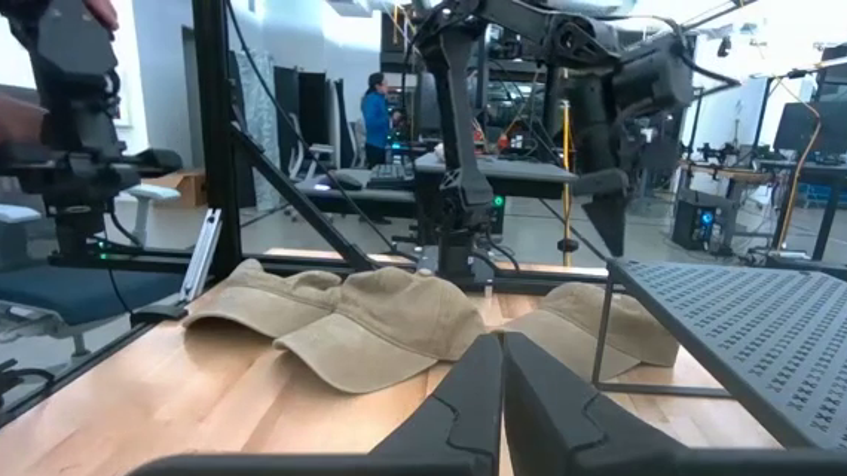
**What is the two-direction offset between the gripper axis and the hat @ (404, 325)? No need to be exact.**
To line the gripper up with the hat @ (404, 325) in its own frame, it should move 0.07 m left and 0.19 m down.

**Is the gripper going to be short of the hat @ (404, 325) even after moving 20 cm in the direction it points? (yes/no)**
yes

